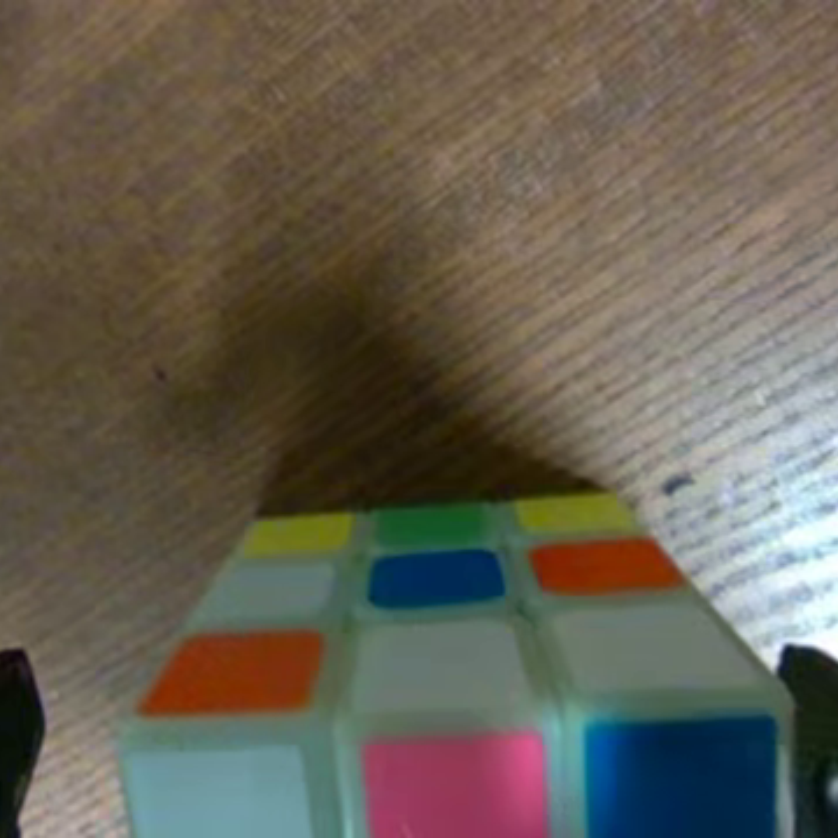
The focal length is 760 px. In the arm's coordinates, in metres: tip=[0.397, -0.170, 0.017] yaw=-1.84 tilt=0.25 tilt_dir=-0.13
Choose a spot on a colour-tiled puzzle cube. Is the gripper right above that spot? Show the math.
Colour-tiled puzzle cube: pixel (457, 671)
Going straight down, the gripper lands at: (392, 610)
Offset right in the picture ≈ 0.008 m
Offset up in the picture ≈ 0.016 m (measured parallel to the ground, though from here the point appears below the landing spot)
Picture right, in the arm's axes = (cos(yaw), sin(yaw)) = (cos(-1.84), sin(-1.84)) = (-0.266, -0.964)
Picture up, in the arm's axes = (-sin(yaw), cos(yaw)) = (0.964, -0.266)
Move = offset right × picture right + offset up × picture up = 0.008 × (-0.266, -0.964) + 0.016 × (0.964, -0.266) = (0.013, -0.012) m
New position = tip + move = (0.397, -0.170) + (0.013, -0.012) = (0.410, -0.182) m
Length of the move = √(0.013² + (-0.012)²) = 0.018 m
Lined up (within 0.02 m)? 0.018 < 0.02, so yes
